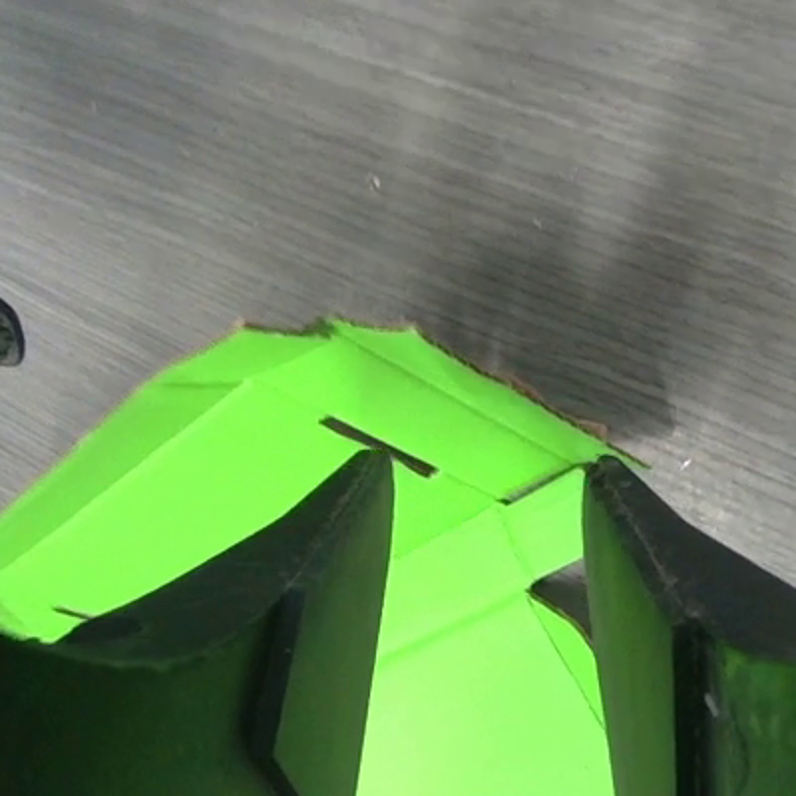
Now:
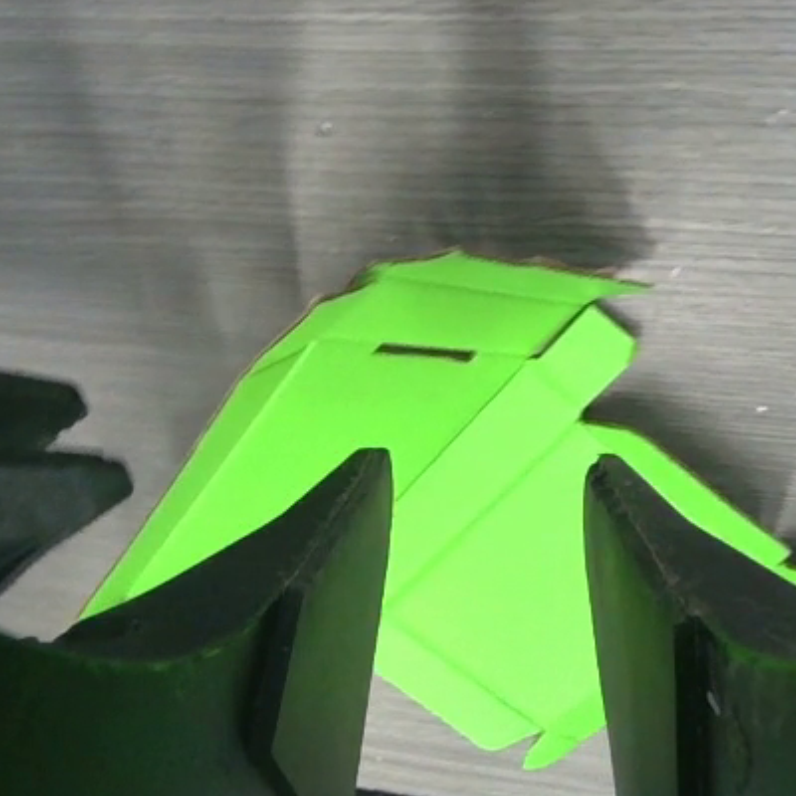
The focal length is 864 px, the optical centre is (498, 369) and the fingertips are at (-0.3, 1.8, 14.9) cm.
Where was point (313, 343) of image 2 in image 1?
[248, 381]
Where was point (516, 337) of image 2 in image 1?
[488, 471]
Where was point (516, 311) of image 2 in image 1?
[493, 440]
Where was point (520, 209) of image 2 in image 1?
[540, 336]
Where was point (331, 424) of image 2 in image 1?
[247, 481]
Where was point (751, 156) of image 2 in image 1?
out of view
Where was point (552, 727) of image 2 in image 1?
out of view
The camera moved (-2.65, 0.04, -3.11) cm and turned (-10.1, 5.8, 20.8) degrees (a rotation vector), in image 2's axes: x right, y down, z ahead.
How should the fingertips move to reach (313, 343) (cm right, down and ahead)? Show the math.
In image 1: (248, 381)
Lens distortion: small
Without the rotation = (248, 381) rotated by (10.1, -5.8, -20.8) degrees = (144, 337)
Parallax in x = 144 - 313 = -169 px
Pixels from centre = 144 - 498 = -354 px
Depth = (focal length × move right - pixels from centre × move ahead) / parallax = (864 × (-2.65) - (-354) × (-3.11)) / (-169) = (-2289.6 - 1100.94) / (-169) = -3390.54 / (-169) = 20.1 cm
Right of the camera = (x - centre x) × depth / focal length = (313 - 498) × 20.1 / 864 = -4.3 cm
Down from the camera = (y - centre y) × depth / focal length = (343 - 369) × 20.1 / 864 = -0.6 cm
Offset = (right, down, depth) - fingertips = (-4.3, -0.6, 20.1) - (-0.3, 1.8, 14.9) = (-4.0, -2.4, 5.2) cm
Would closing now pinch that exact spot? no
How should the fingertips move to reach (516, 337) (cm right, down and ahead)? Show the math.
In image 1: (488, 471)
Lens distortion: small
Without the rotation = (488, 471) rotated by (10.1, -5.8, -20.8) degrees = (412, 334)
Parallax in x = 412 - 516 = -104 px
Pixels from centre = 412 - 498 = -86 px
Depth = (focal length × move right - pixels from centre × move ahead) / parallax = (864 × (-2.65) - (-86) × (-3.11)) / (-104) = (-2289.6 - 267.46) / (-104) = -2557.06 / (-104) = 24.6 cm
Right of the camera = (x - centre x) × depth / focal length = (516 - 498) × 24.6 / 864 = 0.5 cm
Down from the camera = (y - centre y) × depth / focal length = (337 - 369) × 24.6 / 864 = -0.9 cm
Offset = (right, down, depth) - fingertips = (0.5, -0.9, 24.6) - (-0.3, 1.8, 14.9) = (0.8, -2.7, 9.7) cm
Would closing now pinch that exact spot? no
